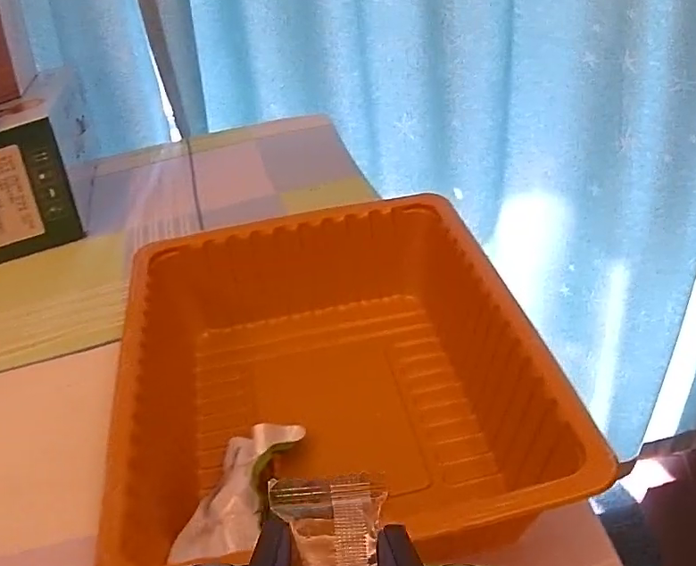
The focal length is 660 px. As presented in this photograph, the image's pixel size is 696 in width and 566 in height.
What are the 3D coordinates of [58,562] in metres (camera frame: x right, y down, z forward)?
(-0.154, 0.144, 0.308)

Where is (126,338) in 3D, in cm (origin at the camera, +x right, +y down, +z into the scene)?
(-12.4, 2.9, 36.0)

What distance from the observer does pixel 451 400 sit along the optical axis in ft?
1.27

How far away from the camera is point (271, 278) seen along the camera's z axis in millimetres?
457

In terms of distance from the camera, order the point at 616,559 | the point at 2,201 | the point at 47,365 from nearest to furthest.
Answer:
the point at 616,559 → the point at 47,365 → the point at 2,201

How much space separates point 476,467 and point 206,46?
67.9 cm

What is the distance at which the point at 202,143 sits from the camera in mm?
788

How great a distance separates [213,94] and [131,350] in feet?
1.93

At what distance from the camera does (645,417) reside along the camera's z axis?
1086mm

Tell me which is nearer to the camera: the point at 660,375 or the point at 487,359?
the point at 487,359

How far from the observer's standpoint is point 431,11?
78.6cm

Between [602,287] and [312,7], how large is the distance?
0.58 meters

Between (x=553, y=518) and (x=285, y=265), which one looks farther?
(x=285, y=265)

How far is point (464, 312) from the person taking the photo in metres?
0.40

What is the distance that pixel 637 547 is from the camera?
3.563 ft

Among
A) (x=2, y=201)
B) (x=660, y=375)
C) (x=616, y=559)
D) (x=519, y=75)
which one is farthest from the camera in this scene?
(x=660, y=375)

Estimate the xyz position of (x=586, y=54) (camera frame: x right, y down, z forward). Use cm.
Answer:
(31.1, -30.8, 81.2)

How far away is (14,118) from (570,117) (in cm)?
68.4

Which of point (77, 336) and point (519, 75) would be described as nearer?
point (77, 336)

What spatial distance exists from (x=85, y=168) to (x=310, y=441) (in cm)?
45.8

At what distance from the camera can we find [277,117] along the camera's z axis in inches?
35.02

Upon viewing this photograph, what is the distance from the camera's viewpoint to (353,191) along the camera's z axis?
63.0cm

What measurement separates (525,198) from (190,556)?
779 millimetres
